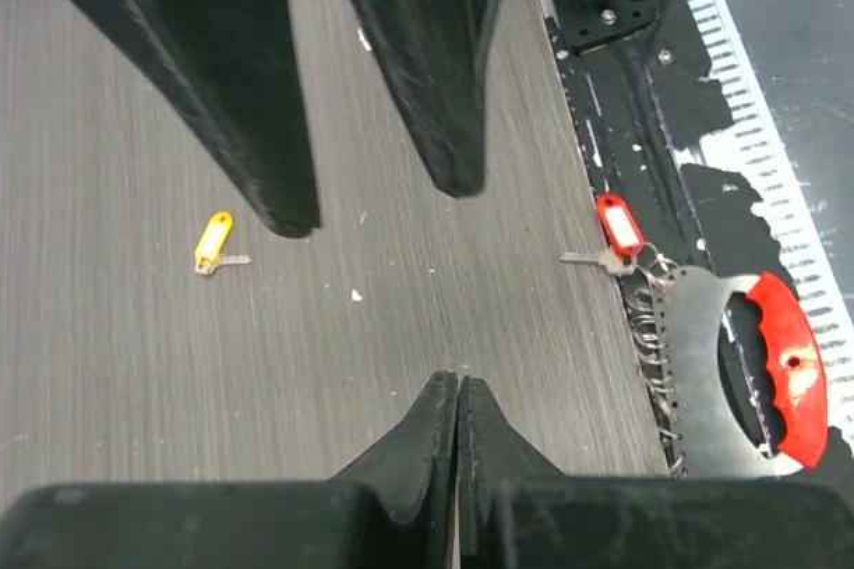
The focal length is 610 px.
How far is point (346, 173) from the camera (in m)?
0.497
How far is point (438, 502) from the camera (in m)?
0.084
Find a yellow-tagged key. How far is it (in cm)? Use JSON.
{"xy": [207, 254], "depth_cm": 50.9}
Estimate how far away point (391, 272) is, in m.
0.463
